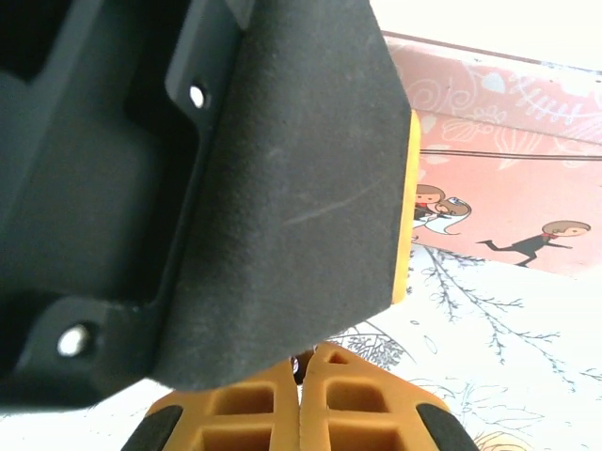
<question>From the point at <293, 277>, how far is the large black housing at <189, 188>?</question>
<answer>0.6 inches</answer>
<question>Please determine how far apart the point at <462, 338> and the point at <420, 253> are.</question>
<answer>1.7 inches</answer>
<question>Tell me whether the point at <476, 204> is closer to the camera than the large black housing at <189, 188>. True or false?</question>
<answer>false</answer>
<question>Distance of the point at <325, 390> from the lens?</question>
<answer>2.7 inches</answer>
